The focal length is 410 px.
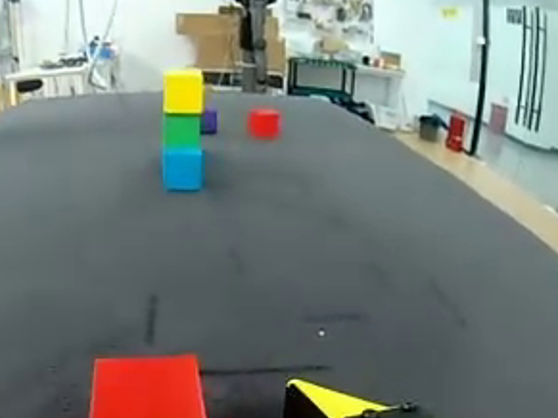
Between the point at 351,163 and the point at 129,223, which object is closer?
the point at 129,223

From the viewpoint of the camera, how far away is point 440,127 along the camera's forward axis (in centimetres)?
473.1

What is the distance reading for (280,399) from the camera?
0.138m

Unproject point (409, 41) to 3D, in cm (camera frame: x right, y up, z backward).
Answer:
(178.4, 209.5, -470.6)

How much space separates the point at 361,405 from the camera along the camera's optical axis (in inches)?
3.46

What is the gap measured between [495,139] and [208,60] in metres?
3.271

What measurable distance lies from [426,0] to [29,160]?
5431mm

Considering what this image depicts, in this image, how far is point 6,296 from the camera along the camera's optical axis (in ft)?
0.532

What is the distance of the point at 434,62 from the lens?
15.897 ft

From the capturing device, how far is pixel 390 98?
16.145 feet

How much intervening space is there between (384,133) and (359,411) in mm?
603

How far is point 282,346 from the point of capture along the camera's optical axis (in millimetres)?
166

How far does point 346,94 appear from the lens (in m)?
4.460

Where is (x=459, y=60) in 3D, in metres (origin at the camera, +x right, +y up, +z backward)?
(2.333, 1.796, -4.434)

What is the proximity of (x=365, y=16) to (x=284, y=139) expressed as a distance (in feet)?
15.466

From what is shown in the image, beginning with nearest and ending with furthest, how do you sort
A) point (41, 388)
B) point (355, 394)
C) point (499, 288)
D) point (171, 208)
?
point (41, 388)
point (355, 394)
point (499, 288)
point (171, 208)

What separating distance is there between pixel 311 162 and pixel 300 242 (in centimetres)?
19.0

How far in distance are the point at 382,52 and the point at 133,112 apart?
4.724m

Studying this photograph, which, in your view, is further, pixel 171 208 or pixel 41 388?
pixel 171 208

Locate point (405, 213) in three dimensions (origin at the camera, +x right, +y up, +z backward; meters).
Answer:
(0.107, -0.002, -0.330)

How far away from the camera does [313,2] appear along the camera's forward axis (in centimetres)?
434.9

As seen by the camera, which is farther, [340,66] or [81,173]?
[340,66]

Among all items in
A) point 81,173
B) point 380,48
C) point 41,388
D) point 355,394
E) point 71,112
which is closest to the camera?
point 41,388
